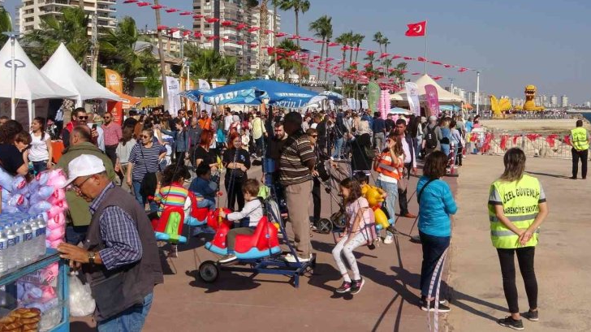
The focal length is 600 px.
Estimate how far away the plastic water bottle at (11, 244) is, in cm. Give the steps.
Edges: (10, 226), (13, 268)
True size ≈ 25.2 cm
Size in the image = √((13 − 10)² + (268 − 226)²) = 42 px
Distance from the camera = focal length × true size ÷ size in the image = 600 × 25.2 ÷ 42 = 360.0 cm
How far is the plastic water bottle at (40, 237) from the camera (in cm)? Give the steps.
Edges: (38, 215), (39, 256)
True size ≈ 27.1 cm
Size in the image = √((39 − 38)² + (256 − 215)²) = 41 px
Distance from the camera = focal length × true size ÷ size in the image = 600 × 27.1 ÷ 41 = 396.6 cm
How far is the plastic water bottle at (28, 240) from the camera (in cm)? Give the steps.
Edges: (28, 219), (26, 261)
True size ≈ 26.2 cm
Size in the image = √((28 − 26)² + (261 − 219)²) = 42 px
Distance from the camera = focal length × true size ÷ size in the image = 600 × 26.2 ÷ 42 = 374.3 cm
